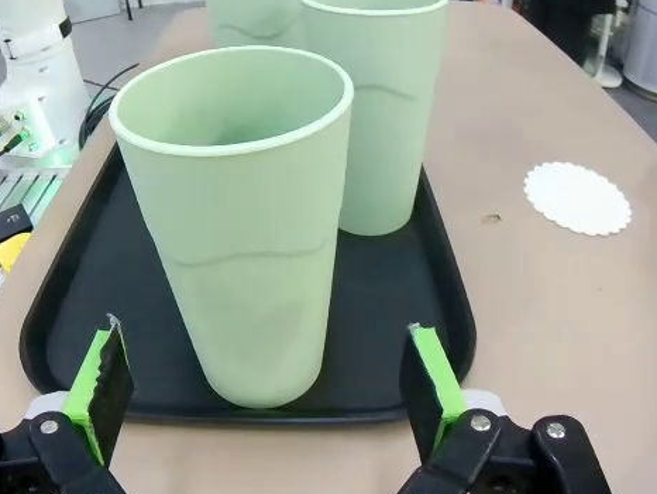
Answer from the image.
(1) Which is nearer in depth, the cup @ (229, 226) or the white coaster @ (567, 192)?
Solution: It's the cup.
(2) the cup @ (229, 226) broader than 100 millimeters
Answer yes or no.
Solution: no
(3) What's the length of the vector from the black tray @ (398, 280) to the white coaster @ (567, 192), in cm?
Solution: Estimated: 18.6 centimeters.
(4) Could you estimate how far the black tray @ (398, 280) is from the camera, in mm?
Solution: Maybe 308 millimeters.
